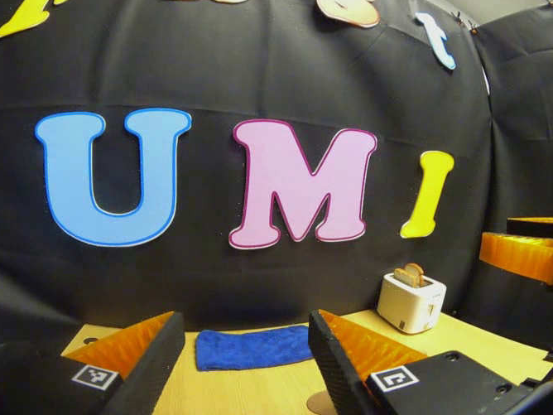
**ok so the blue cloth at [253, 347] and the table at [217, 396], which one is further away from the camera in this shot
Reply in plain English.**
the blue cloth

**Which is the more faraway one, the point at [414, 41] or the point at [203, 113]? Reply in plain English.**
It's the point at [414, 41].

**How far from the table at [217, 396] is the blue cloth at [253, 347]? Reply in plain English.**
Estimated: 21cm.

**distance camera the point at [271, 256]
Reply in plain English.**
The point at [271, 256] sits about 61cm away.

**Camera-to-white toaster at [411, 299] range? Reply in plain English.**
Depth: 63cm.

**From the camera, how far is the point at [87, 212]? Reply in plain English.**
43cm or so.

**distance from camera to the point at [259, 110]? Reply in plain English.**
That's 52cm.

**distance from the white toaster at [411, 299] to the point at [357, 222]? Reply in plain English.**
It comes to 30cm.

